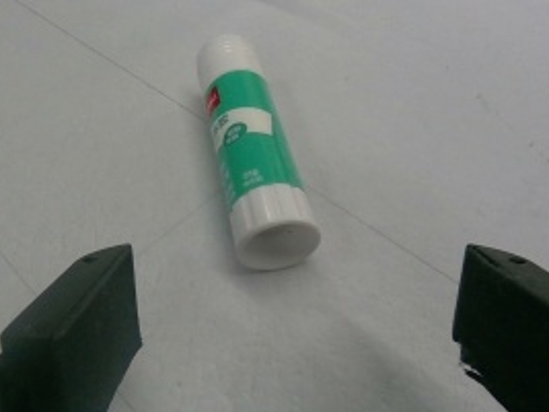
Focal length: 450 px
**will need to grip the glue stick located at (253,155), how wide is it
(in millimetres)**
approx. 24 mm

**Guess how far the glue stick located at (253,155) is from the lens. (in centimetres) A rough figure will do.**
approx. 14 cm

